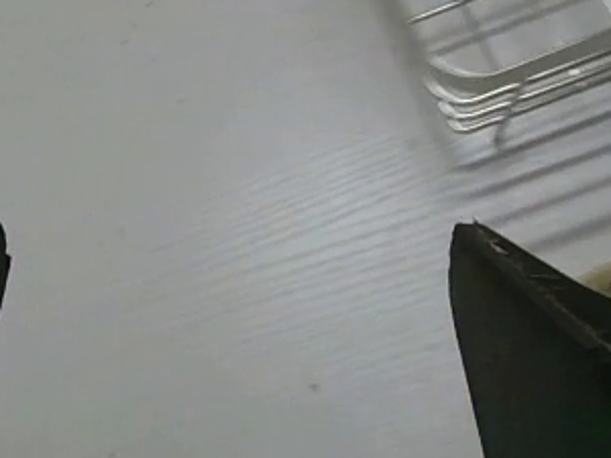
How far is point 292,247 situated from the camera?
1.254 feet

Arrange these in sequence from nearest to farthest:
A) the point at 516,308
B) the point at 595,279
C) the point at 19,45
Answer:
the point at 516,308
the point at 595,279
the point at 19,45

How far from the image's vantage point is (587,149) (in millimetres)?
371

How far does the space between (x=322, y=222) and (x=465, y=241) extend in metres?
0.241

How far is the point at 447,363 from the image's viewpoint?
356 mm

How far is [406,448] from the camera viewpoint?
350 mm

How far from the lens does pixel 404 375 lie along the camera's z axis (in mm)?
358

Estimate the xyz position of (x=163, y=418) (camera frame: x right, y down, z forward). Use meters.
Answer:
(-0.065, 0.086, 0.371)

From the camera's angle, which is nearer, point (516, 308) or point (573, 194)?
point (516, 308)

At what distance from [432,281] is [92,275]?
165 millimetres

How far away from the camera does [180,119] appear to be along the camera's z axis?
1.351ft

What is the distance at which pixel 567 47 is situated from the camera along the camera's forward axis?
38.6 cm

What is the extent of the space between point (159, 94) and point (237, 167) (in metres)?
0.063

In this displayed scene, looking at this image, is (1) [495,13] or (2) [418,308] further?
(1) [495,13]

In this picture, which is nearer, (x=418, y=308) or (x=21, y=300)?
(x=418, y=308)

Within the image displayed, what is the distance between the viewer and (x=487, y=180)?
1.230ft

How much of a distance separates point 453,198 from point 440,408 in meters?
0.093

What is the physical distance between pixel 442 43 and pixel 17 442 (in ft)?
0.925

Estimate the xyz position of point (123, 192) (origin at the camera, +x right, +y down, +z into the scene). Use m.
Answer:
(-0.094, -0.019, 0.406)

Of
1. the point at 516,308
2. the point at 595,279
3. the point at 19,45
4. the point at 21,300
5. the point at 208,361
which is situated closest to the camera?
the point at 516,308

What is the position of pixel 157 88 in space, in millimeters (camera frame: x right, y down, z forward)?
(-79, -75, 419)

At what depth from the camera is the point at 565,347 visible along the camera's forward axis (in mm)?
97
